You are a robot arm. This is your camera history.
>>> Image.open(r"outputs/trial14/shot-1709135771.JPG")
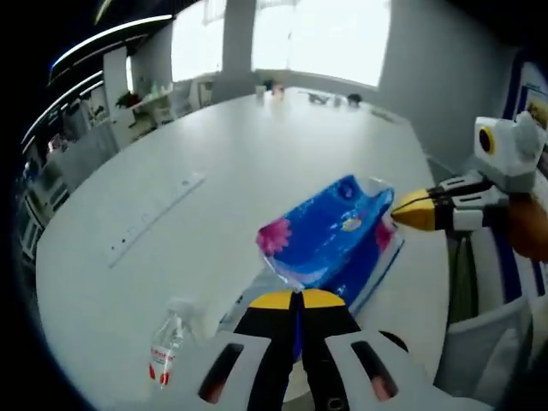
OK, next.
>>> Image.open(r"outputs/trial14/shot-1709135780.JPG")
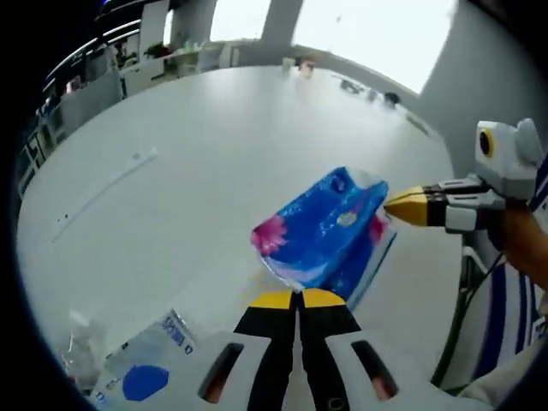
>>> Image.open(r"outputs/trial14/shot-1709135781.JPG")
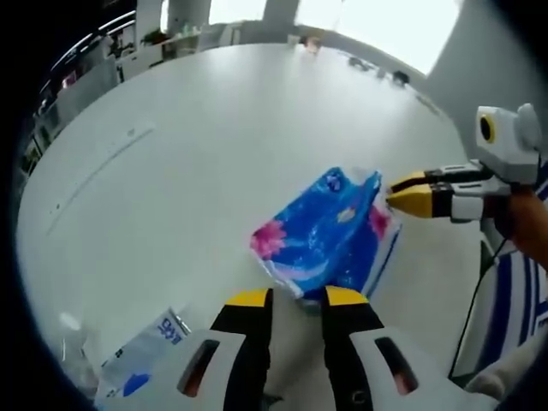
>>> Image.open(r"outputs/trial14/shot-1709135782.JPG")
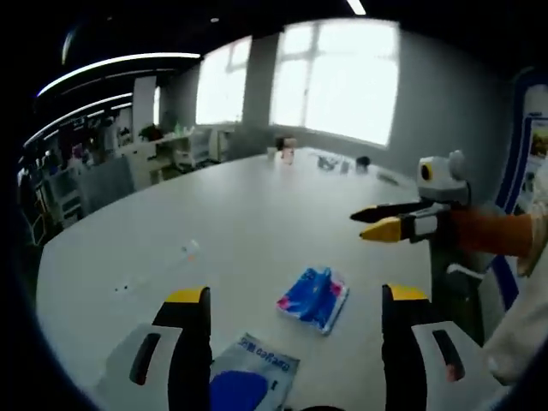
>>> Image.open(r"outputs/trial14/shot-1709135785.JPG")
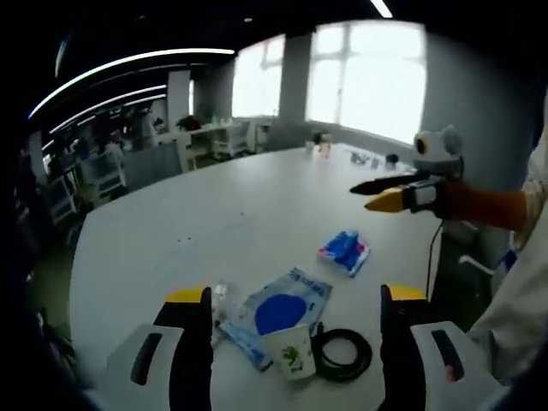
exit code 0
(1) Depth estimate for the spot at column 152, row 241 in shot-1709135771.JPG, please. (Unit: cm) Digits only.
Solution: 25.8
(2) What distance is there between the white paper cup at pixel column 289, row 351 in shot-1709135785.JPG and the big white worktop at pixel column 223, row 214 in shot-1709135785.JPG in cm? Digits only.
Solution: 48.2
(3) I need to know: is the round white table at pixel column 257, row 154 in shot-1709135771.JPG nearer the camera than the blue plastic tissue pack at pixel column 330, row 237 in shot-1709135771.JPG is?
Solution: no
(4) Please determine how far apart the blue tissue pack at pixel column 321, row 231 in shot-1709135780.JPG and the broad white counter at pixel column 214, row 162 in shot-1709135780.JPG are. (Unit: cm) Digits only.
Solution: 20.6
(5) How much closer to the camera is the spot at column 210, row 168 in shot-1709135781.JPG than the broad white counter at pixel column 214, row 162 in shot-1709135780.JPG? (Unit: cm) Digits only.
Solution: 8.1
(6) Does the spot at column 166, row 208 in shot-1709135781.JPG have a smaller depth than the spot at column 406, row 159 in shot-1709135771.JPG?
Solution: yes
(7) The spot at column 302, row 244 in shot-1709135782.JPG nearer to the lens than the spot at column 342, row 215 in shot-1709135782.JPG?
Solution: yes
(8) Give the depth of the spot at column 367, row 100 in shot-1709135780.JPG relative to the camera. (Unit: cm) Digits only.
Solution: 76.9
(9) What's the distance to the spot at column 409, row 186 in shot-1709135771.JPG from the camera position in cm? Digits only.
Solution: 44.4
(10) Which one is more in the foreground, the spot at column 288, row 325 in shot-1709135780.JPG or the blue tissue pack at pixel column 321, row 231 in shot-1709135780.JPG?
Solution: spot at column 288, row 325 in shot-1709135780.JPG
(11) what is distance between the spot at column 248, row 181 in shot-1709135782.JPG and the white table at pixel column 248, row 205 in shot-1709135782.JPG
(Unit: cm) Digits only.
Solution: 23.7
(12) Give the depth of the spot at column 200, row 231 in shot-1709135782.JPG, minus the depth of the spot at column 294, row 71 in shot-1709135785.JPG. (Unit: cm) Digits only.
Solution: -187.9
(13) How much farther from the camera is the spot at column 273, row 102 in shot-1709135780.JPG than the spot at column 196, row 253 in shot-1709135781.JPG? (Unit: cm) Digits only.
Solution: 31.3
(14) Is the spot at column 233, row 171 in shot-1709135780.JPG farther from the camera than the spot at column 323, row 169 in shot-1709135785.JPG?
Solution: no
